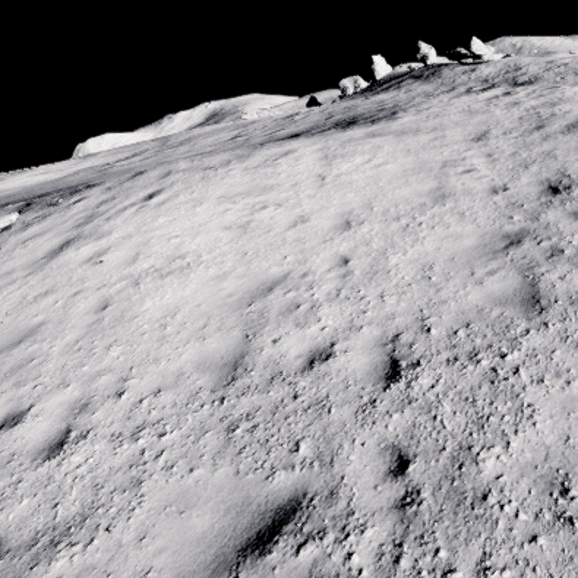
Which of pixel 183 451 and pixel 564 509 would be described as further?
pixel 183 451

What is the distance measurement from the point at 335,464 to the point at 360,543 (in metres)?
0.88

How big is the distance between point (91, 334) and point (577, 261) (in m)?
7.47

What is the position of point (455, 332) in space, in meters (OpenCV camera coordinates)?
(2.16, 0.57, 5.79)

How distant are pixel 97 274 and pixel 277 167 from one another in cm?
535

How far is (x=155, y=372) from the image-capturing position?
6576 mm

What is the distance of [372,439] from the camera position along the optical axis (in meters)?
4.68

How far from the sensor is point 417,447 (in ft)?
14.6

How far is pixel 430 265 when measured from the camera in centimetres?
734

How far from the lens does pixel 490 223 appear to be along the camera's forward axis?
319 inches

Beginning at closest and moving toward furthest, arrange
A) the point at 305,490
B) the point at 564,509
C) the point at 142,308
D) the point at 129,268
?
1. the point at 564,509
2. the point at 305,490
3. the point at 142,308
4. the point at 129,268

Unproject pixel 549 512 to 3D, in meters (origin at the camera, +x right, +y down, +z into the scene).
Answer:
(2.16, 1.85, 3.51)

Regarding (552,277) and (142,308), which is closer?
(552,277)

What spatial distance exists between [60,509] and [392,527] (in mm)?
3499

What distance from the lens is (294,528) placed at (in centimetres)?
407

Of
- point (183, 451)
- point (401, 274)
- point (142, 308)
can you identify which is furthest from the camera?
point (142, 308)

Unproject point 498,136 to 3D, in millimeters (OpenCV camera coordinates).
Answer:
(5706, -4097, 12469)

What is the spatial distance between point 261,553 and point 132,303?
522cm

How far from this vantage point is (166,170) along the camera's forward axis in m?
13.2

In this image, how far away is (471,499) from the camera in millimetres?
3809

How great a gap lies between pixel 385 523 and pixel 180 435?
8.83 feet

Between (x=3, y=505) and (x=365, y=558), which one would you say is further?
(x=3, y=505)

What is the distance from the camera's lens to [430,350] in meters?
5.63
